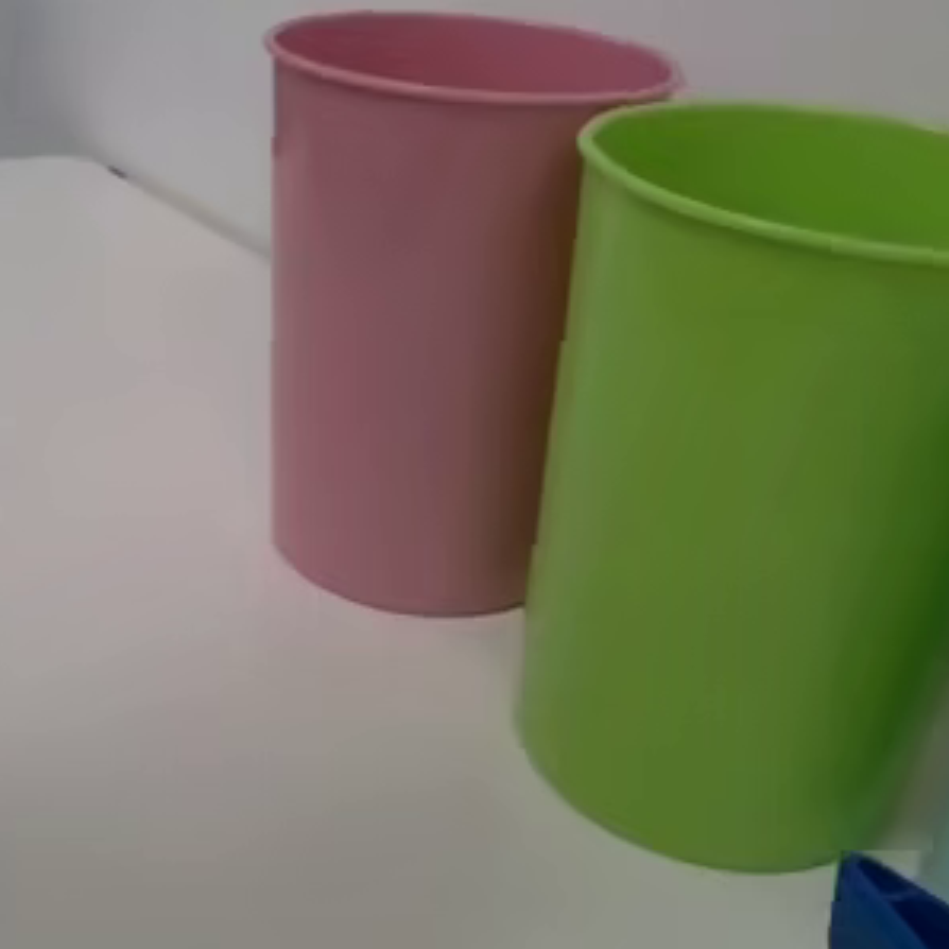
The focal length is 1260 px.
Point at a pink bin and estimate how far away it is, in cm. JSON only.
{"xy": [441, 316], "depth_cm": 47.9}
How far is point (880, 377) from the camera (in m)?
0.327
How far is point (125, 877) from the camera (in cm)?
41.6
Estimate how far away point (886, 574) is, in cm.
36.4
